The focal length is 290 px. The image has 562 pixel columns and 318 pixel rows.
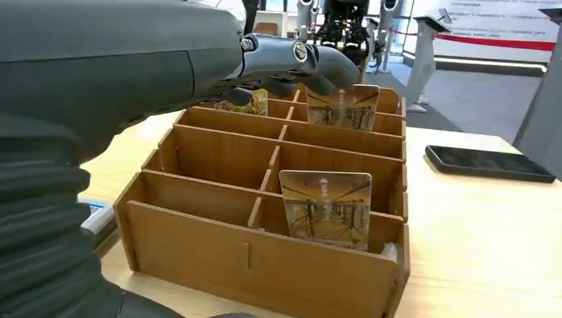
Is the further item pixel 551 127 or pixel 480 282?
pixel 551 127

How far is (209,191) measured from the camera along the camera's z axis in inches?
8.17

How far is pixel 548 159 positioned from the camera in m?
1.204

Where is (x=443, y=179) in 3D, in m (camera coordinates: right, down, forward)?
(0.225, 0.027, 0.393)

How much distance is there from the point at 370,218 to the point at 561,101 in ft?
4.822

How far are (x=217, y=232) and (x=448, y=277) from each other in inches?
7.73

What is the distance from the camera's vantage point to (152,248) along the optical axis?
21.1 cm

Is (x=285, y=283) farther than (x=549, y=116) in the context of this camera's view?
No

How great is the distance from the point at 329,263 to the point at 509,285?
0.178m

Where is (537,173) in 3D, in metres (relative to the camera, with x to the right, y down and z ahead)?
(0.358, 0.019, 0.396)

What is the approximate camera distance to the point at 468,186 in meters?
0.380

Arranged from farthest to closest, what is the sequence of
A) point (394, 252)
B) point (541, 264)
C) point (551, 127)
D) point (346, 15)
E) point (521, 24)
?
point (521, 24) > point (346, 15) > point (551, 127) > point (541, 264) > point (394, 252)

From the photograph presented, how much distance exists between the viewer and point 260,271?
19.2 cm

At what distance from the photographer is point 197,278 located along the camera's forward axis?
21.2 cm

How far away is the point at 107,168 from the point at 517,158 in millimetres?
591

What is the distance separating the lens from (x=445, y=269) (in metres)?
0.246

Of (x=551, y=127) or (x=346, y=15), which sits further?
(x=346, y=15)

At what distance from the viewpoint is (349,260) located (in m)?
0.170

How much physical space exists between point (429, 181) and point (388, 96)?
0.618 ft

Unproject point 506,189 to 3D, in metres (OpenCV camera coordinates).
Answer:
(0.301, 0.039, 0.379)

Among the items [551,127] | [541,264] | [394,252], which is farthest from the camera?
[551,127]

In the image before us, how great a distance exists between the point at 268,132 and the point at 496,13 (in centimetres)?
655.2

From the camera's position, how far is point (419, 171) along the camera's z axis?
1.349 feet
